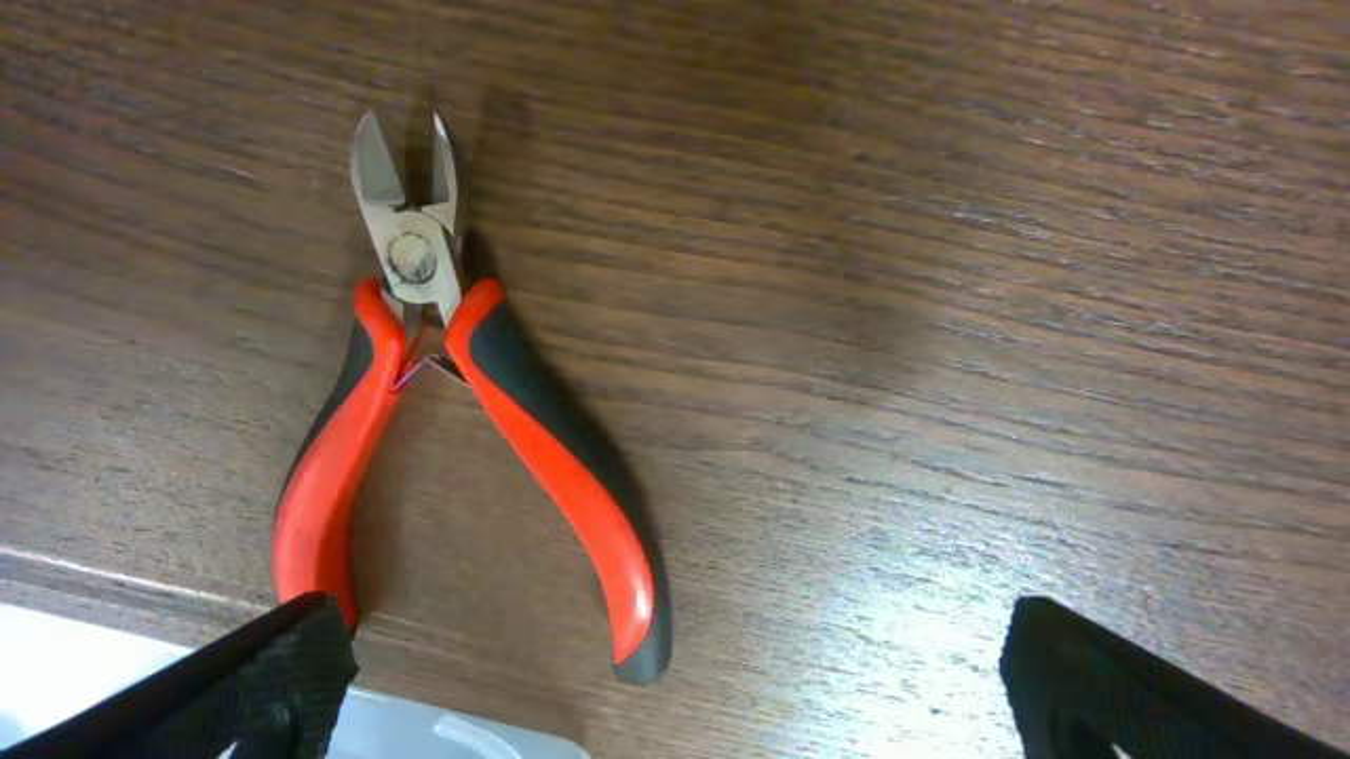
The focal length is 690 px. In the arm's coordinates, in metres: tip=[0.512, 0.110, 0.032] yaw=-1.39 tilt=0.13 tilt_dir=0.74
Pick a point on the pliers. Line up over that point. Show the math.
Pliers: at (560, 443)
Going straight down, the gripper lands at: (683, 497)
Error right in the picture ≈ -0.022 m
Error up in the picture ≈ 0.014 m
Picture right, in the arm's axes = (cos(yaw), sin(yaw)) = (cos(-1.39), sin(-1.39)) = (0.180, -0.984)
Picture up, in the arm's axes = (-sin(yaw), cos(yaw)) = (0.984, 0.180)
Move = error right * picture right + error up * picture up = -0.022 * (0.180, -0.984) + 0.014 * (0.984, 0.180) = (0.010, 0.024) m
Goal = tip + move = (0.512, 0.110) + (0.010, 0.024) = (0.522, 0.134) m
Distance to move = sqrt(0.010^2 + 0.024^2) = 0.026 m
Lined up before moving (within 0.02 m)? 0.026 >= 0.02, so no
